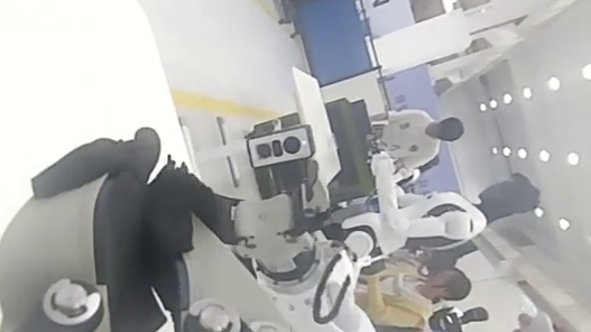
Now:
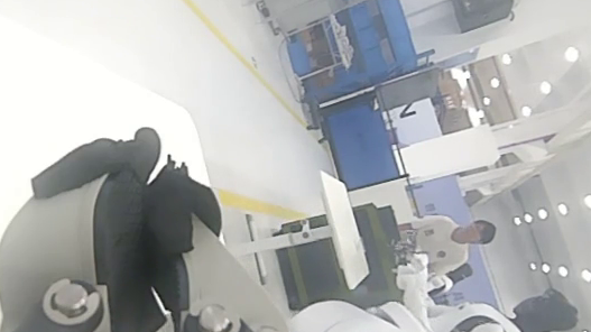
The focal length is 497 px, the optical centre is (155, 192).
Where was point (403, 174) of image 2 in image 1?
[375, 66]
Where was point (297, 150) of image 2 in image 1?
[269, 47]
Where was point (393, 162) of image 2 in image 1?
[365, 54]
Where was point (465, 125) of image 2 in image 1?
[438, 10]
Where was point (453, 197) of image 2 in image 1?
[423, 87]
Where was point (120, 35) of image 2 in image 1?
out of view
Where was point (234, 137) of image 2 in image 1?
[202, 36]
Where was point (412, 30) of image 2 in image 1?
out of view
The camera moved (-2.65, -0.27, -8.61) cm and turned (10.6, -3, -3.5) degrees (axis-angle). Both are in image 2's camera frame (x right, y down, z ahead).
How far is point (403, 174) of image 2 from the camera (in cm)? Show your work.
Same point in image 1: (375, 66)
Lens distortion: small
With the camera's turn undone = (375, 66) rotated by (-10.6, 3, 3.5) degrees = (405, 173)
Disparity in x = 405 - 403 = 2 px, too small to triangulate
Estimated depth ~ 573.9 cm
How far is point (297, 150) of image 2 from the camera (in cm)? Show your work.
Same point in image 1: (269, 47)
Lens distortion: small
With the camera's turn undone = (269, 47) rotated by (-10.6, 3, 3.5) degrees = (298, 149)
Disparity in x = 298 - 297 = 1 px, too small to triangulate
Estimated depth ~ 519.6 cm
